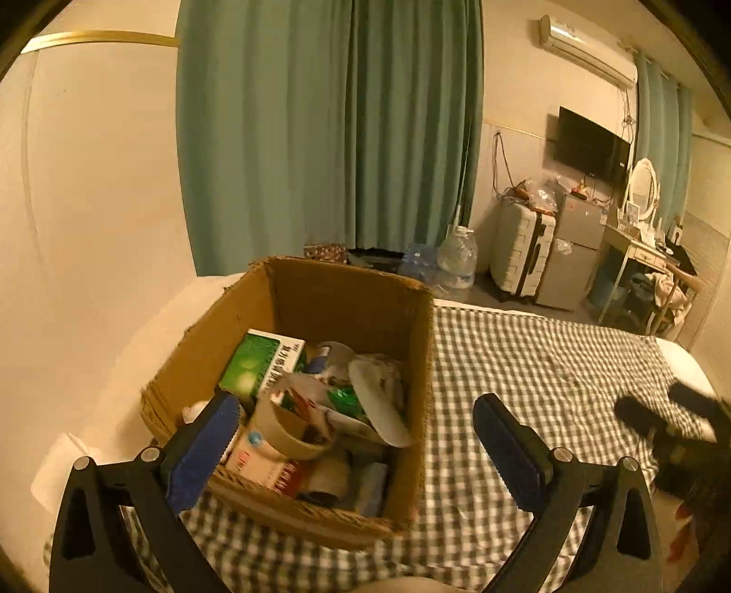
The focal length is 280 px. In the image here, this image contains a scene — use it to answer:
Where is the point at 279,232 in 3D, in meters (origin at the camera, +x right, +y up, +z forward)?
(-0.319, 0.241, 1.006)

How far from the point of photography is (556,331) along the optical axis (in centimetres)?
47.7

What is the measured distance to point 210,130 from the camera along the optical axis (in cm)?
54.2

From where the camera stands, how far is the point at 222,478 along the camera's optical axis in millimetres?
135

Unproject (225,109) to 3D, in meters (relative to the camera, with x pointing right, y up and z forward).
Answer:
(-0.360, 0.503, 0.563)

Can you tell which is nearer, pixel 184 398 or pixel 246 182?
pixel 184 398

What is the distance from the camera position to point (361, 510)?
0.657 ft

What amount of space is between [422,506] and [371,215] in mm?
1954

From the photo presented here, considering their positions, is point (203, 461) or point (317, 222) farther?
point (317, 222)

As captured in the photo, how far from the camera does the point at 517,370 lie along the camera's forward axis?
404 mm

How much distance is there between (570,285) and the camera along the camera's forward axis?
153.4 cm

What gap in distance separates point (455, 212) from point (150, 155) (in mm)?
1868

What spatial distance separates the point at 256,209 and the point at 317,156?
0.68 m

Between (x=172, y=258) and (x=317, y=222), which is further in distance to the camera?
(x=317, y=222)

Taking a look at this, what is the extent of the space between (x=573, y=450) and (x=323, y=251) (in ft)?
4.96

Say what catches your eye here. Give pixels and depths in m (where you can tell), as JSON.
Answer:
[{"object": "cream wall", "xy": [90, 229]}, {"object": "green carton", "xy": [261, 363], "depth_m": 0.292}, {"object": "checked cover", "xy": [552, 367], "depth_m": 0.406}, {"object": "open cardboard box", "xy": [349, 307], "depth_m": 0.367}, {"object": "dressing table", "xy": [642, 247]}, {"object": "tape roll", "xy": [284, 427]}]

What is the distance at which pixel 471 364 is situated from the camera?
0.41m

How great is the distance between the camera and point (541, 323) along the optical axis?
48.4 cm
